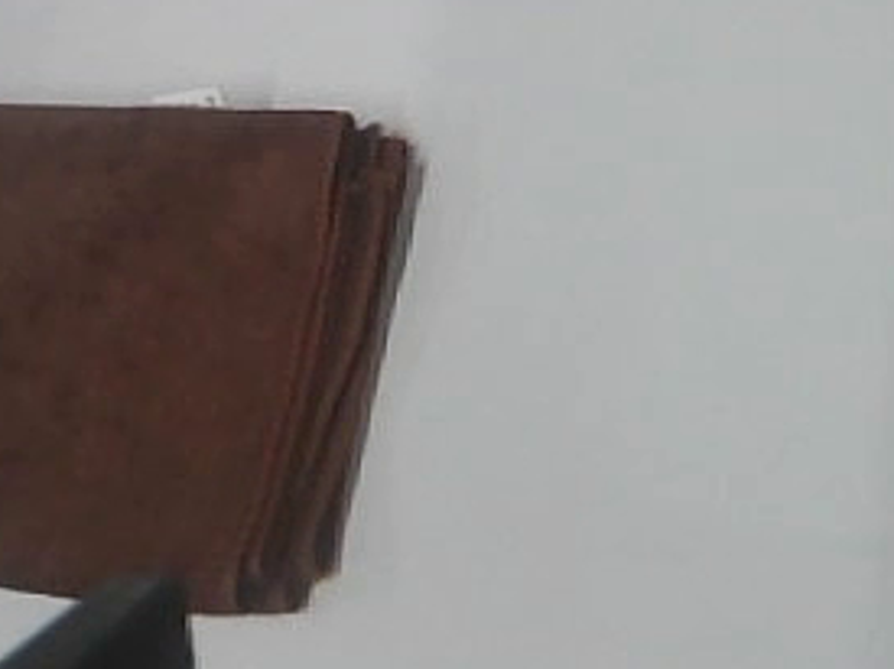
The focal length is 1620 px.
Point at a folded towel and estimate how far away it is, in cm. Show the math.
Location: (99, 352)
Endpoints: (55, 594), (140, 108)
Span in pixels = √((140 − 55)² + (594 − 108)²) = 493 px
Physical span ≈ 15.1 cm
Depth = focal length × physical span / span in pixels = 1620 × 15.1 / 493 = 49.6 cm
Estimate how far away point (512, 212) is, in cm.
49.8
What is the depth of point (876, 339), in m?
0.46
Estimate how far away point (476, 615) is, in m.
0.45
